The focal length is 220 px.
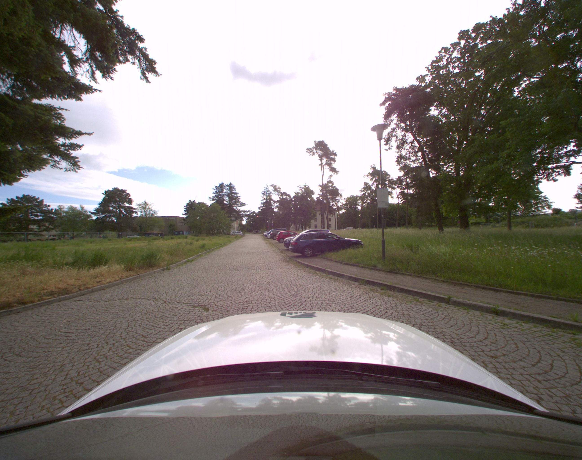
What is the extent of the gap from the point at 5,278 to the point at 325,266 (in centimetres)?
1010

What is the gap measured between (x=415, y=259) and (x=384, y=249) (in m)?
1.17

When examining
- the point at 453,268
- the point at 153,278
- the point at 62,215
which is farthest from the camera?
the point at 62,215

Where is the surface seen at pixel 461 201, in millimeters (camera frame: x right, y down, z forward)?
(24565, -4008, 32110)

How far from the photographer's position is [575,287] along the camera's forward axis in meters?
4.50

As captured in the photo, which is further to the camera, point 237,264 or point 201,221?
point 201,221

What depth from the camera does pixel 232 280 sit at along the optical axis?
702cm

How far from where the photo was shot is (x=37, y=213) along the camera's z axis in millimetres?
77251

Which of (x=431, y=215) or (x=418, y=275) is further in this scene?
(x=431, y=215)

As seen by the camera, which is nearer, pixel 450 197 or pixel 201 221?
pixel 450 197

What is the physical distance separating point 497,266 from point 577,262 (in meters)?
1.85

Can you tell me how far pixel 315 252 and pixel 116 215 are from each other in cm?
9170

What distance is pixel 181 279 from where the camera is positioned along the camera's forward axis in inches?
303

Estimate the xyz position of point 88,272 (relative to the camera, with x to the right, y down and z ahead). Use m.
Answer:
(-7.39, 1.55, 7.80)

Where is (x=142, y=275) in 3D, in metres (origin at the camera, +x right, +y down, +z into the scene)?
(-5.97, 1.80, 8.54)

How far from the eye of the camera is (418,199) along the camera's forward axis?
92.3ft

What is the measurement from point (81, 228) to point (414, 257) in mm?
109251

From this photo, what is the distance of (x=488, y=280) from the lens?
5317 mm

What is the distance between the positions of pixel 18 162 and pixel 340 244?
12.6 metres

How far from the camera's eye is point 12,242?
28940 millimetres

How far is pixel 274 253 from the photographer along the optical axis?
625 inches

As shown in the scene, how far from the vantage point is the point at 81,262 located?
9966 millimetres

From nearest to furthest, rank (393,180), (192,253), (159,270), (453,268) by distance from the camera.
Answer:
(453,268) → (159,270) → (192,253) → (393,180)
